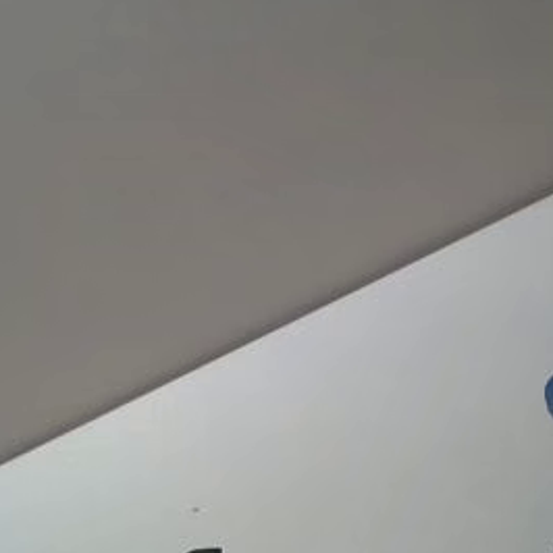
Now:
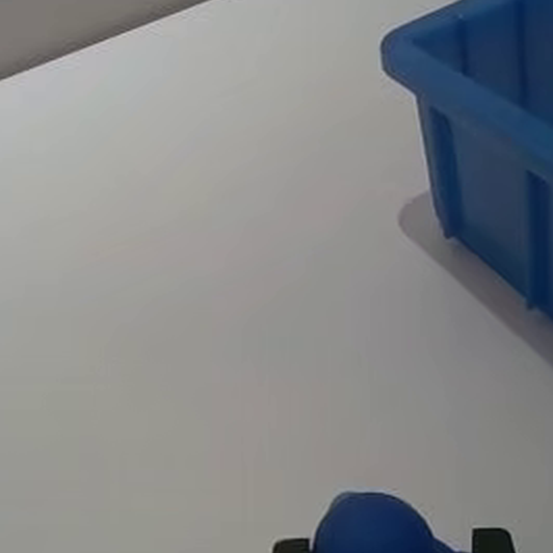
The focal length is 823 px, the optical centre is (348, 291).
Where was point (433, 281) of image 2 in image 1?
out of view
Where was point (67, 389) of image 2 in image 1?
out of view
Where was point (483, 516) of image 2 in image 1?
out of view
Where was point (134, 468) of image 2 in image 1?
out of view
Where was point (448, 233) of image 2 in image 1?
out of view
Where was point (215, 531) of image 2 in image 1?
out of view
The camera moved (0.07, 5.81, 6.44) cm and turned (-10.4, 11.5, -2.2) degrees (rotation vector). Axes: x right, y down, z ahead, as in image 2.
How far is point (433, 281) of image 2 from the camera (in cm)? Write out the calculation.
Match in image 1: out of view, so can't triangulate
Depth by eye ≈ 27.6 cm
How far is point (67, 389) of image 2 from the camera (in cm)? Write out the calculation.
Match in image 1: out of view, so can't triangulate
Depth by eye ≈ 26.8 cm
